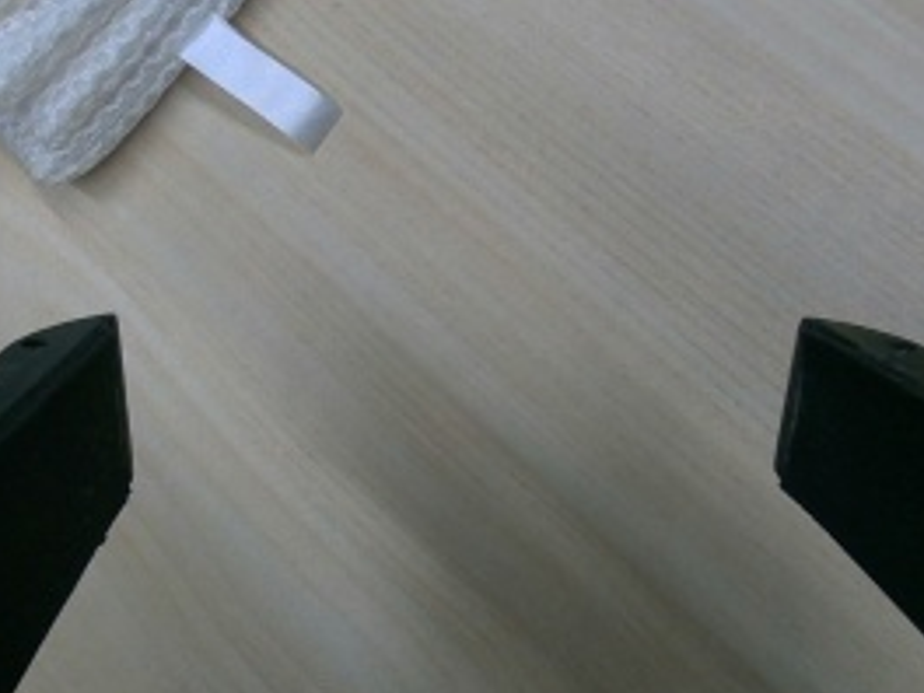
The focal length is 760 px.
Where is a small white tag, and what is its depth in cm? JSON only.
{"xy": [264, 89], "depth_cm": 15.0}
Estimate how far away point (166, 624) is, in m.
0.145
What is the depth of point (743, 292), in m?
0.131
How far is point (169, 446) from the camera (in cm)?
14.8
